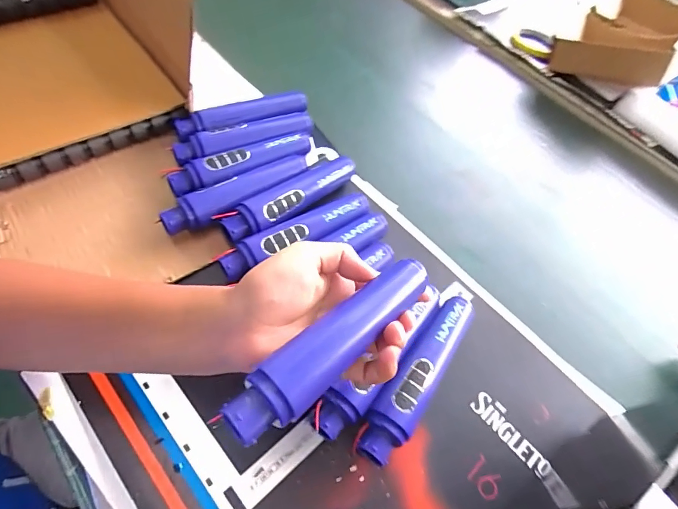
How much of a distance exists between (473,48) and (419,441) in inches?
27.94

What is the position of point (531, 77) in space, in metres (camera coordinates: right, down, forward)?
(0.320, -0.294, 0.677)

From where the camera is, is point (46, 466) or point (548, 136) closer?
point (46, 466)

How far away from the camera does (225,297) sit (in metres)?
0.269

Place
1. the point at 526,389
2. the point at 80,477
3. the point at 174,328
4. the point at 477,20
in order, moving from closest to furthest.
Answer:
the point at 174,328
the point at 80,477
the point at 526,389
the point at 477,20

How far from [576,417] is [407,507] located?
0.180m

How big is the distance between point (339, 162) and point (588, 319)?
341 millimetres

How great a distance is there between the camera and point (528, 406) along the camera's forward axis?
387 millimetres

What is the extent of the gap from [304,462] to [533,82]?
2.173 feet

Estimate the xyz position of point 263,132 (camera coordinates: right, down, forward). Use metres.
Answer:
(-0.093, -0.149, 0.494)

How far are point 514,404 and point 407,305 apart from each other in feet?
0.576

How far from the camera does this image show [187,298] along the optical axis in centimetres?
27.6

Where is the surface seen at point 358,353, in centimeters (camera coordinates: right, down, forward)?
(1.3, 6.7, 27.5)

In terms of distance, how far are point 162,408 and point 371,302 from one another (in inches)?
8.20

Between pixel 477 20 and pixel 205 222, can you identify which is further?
pixel 477 20

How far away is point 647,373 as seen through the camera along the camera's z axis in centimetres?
43.7

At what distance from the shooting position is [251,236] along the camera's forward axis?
1.330 ft

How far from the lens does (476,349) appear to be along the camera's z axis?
406 mm

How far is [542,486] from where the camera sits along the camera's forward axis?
13.75 inches

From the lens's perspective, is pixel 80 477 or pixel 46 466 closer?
pixel 80 477

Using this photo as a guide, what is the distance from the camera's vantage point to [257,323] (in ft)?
0.869

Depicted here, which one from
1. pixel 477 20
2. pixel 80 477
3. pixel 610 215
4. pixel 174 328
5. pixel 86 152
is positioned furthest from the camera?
pixel 477 20

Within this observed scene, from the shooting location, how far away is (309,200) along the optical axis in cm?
45.8
